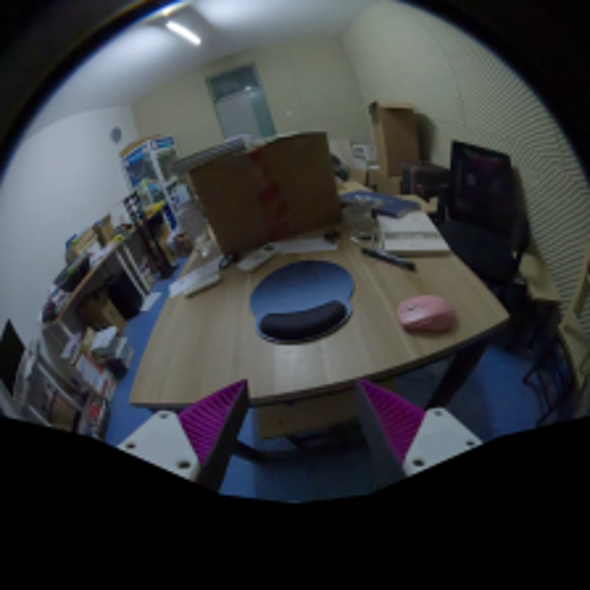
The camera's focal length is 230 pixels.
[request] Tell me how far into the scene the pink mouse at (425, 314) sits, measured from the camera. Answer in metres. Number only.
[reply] 0.331
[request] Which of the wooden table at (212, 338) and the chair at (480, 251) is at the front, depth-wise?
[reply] wooden table
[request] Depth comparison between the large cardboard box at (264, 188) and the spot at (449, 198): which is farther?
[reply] spot at (449, 198)
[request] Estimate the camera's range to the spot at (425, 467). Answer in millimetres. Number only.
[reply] 53
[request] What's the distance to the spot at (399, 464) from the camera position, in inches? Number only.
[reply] 2.4
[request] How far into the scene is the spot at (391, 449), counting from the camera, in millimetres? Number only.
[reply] 73
